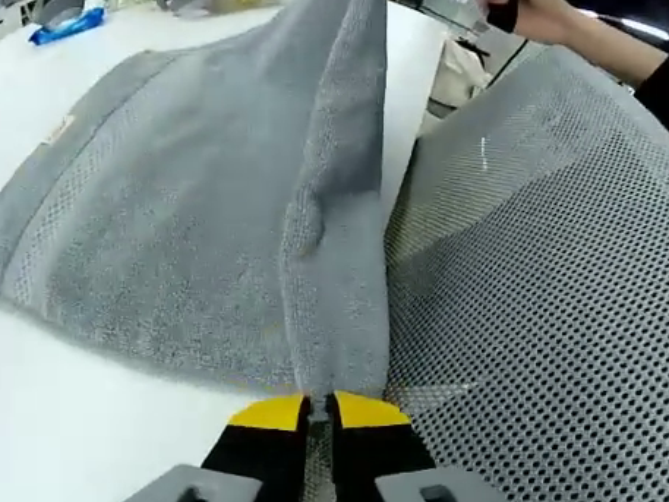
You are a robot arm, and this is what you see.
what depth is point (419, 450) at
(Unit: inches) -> 2.6 inches
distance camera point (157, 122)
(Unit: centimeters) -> 21.4 centimeters
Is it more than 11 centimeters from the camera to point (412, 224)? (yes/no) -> Yes
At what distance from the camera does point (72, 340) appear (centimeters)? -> 11.4 centimeters
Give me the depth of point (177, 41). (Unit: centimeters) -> 33.2 centimeters
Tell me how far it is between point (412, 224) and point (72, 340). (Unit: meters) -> 0.240 meters
